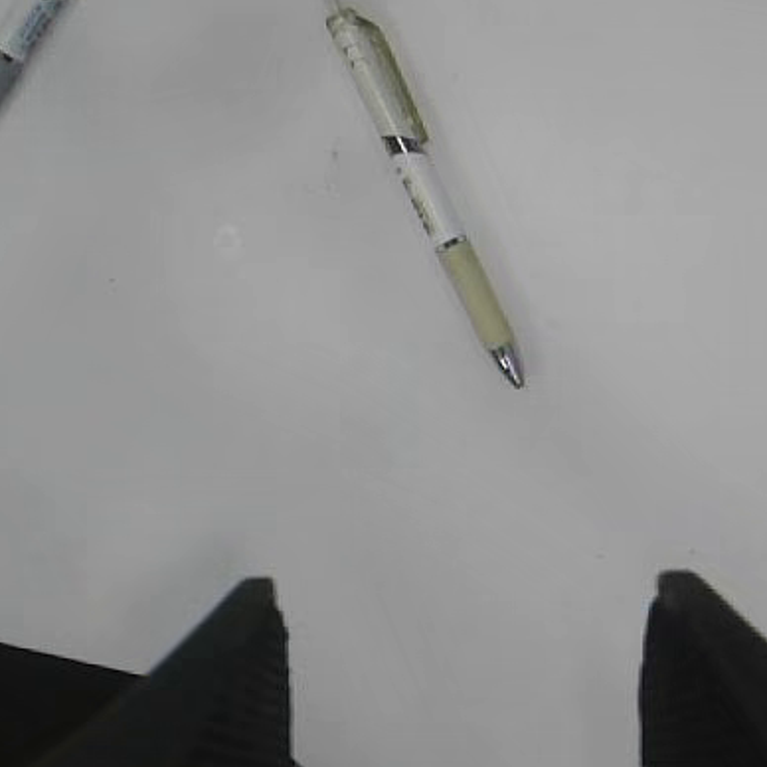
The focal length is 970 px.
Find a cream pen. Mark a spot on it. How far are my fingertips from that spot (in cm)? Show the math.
Where the fingertips would meet: pixel (460, 603), depth: about 12.1 cm
Cream pen: pixel (424, 180), depth: about 32.7 cm
Forward = object depth - fingertip depth = 32.7 - 12.1 = 20.6 cm
Right of the fingertips: about -1.4 cm
Down from the fingertips: about -9.9 cm
Distance = sqrt(forward^2 + right^2 + down^2) = sqrt(20.6^2 + (-1.4)^2 + (-9.9)^2) = 22.9 cm
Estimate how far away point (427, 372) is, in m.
0.34
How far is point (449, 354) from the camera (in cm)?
33.9
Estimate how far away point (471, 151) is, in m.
0.34
